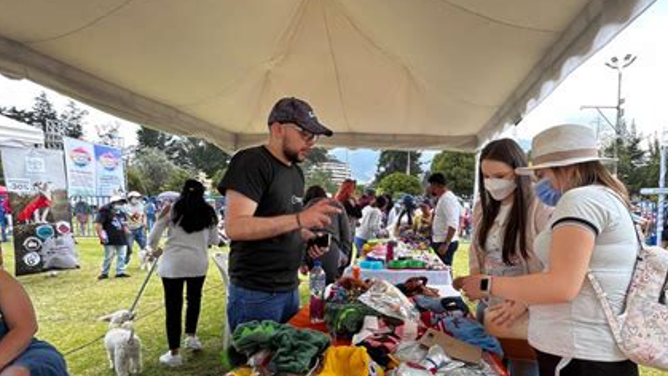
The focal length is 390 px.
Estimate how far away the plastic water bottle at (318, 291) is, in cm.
187.4
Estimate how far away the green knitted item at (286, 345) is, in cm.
127.9
